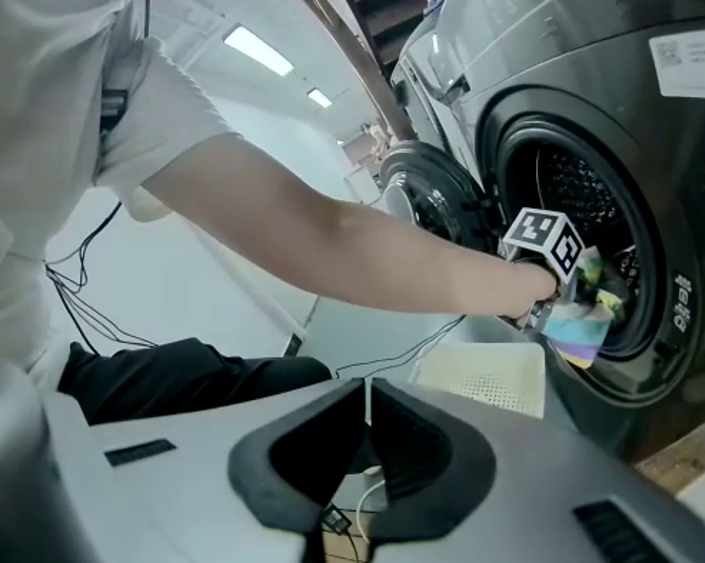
more distant: point column 436, row 150 or point column 355, row 176: point column 355, row 176
range to point column 451, row 229 (cm): 54.8
depth reading for point column 175, row 306 (cm): 85.9
camera depth of point column 442, row 190 (cm): 49.6
point column 291, row 340 observed depth (cm): 141.1
